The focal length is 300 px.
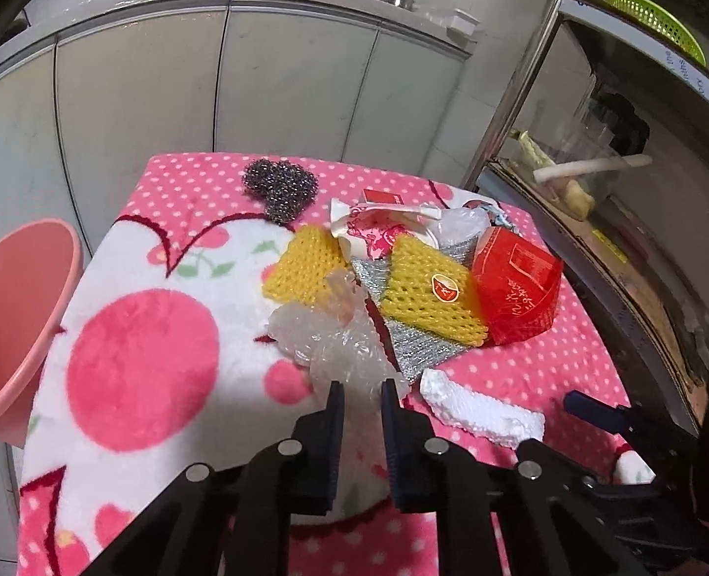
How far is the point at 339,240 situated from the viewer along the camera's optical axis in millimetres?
210

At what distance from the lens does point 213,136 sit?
627mm

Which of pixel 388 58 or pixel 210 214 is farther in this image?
pixel 388 58

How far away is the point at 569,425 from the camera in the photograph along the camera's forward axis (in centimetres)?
18.2

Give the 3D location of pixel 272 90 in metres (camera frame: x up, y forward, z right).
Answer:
(0.492, 0.617, -0.203)

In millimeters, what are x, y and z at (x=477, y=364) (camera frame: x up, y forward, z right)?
(-56, 206, 91)

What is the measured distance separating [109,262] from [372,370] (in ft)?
0.691

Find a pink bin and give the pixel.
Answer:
[13,314]

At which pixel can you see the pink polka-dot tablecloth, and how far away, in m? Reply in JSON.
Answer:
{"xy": [178, 196], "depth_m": 0.249}

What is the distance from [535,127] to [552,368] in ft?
1.370

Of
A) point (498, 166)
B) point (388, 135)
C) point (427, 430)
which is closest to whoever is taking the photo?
point (427, 430)

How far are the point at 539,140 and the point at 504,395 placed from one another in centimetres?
48.5

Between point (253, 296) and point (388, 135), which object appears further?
point (388, 135)

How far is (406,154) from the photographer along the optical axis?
1.016m

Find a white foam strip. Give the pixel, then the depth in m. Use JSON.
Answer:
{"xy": [479, 413], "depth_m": 0.162}

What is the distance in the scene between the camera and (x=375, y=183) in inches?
13.18

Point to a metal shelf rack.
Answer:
(640, 41)

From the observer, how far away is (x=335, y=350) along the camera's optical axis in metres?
0.147

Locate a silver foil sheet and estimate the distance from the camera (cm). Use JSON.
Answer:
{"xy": [415, 346], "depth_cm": 18.0}

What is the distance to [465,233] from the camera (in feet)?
0.806

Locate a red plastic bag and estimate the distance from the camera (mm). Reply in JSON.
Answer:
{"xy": [517, 289], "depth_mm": 167}

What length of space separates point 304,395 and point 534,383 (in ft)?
0.592

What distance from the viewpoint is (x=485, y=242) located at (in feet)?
0.682
